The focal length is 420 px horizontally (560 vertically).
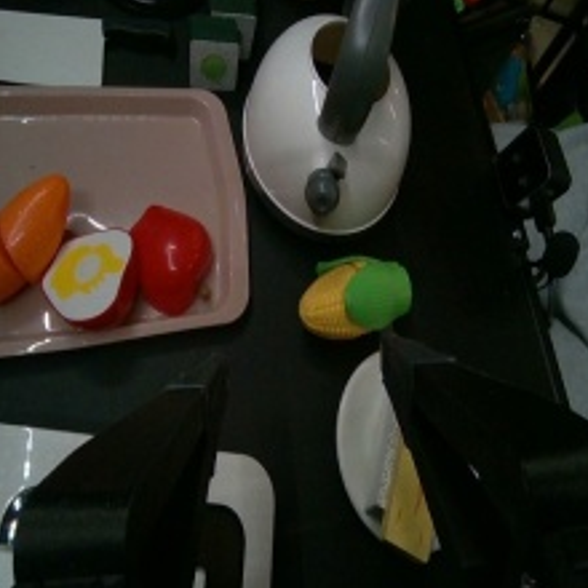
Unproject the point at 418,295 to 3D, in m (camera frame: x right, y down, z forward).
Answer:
(0.090, 0.001, 0.301)

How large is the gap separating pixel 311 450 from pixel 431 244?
15.1cm

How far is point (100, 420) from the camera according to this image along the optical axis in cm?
23.3

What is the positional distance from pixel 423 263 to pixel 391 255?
0.083 feet

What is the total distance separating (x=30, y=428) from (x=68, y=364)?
3.1cm

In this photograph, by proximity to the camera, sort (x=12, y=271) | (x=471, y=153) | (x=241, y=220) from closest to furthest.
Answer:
1. (x=12, y=271)
2. (x=241, y=220)
3. (x=471, y=153)

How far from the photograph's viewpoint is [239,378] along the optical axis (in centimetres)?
25.6

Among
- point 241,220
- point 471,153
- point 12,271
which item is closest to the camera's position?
point 12,271

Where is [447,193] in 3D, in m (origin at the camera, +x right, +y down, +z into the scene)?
(0.124, -0.061, 0.335)

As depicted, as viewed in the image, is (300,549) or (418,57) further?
(418,57)

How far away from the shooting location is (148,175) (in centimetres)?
28.3

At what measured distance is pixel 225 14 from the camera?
11.96 inches

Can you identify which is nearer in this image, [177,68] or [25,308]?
[25,308]

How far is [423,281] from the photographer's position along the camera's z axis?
1.002 ft

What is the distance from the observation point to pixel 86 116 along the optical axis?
0.939 ft

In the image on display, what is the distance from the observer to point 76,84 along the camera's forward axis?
29.4cm

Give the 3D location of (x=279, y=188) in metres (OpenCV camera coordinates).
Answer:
(-0.009, -0.051, 0.271)

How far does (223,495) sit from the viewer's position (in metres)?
0.227

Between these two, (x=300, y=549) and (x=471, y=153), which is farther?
(x=471, y=153)

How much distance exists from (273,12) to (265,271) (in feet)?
0.614

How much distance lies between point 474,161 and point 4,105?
13.81 inches

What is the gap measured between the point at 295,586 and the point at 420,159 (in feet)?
0.836

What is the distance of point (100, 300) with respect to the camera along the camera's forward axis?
225mm
